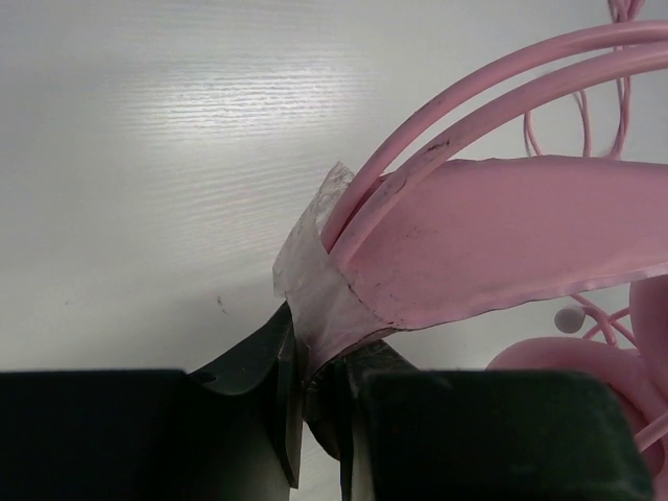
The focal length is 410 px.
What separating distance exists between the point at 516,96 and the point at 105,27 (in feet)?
0.767

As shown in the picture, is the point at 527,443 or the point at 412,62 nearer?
the point at 527,443

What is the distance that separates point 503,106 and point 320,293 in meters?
0.058

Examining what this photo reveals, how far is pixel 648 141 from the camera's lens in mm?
460

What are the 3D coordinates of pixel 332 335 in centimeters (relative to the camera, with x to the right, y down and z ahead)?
(-0.1, 1.8, 9.2)

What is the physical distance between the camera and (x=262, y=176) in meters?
0.268

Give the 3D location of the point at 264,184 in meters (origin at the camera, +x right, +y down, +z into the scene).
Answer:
(-0.048, -0.047, 0.269)

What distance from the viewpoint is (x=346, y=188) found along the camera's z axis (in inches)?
4.15

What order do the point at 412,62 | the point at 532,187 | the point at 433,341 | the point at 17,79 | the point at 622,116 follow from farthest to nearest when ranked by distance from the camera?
the point at 622,116, the point at 433,341, the point at 412,62, the point at 17,79, the point at 532,187

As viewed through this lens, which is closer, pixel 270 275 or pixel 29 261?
pixel 29 261

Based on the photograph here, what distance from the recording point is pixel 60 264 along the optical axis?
0.724 feet

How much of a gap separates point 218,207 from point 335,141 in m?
0.095

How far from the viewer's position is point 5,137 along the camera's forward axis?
0.679 feet

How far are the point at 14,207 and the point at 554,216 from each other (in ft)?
0.814

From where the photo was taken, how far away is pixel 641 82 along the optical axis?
17.59 inches

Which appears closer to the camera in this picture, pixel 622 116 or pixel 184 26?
pixel 184 26

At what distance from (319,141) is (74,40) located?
150 mm

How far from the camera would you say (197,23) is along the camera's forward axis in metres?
0.244

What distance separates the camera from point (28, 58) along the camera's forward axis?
20.9 cm

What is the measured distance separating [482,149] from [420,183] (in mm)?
280

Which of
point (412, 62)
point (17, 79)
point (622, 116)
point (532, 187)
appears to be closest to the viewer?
point (532, 187)

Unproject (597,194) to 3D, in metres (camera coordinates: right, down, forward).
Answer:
(0.063, -0.015, 0.098)

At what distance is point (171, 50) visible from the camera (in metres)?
0.239
